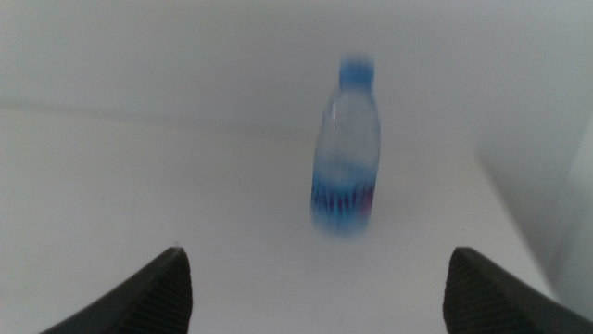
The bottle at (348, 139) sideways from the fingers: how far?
right by 3.9cm
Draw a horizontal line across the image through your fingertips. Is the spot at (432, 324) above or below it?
below
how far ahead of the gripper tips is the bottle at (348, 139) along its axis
approximately 26.2cm
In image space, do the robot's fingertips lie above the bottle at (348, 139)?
no
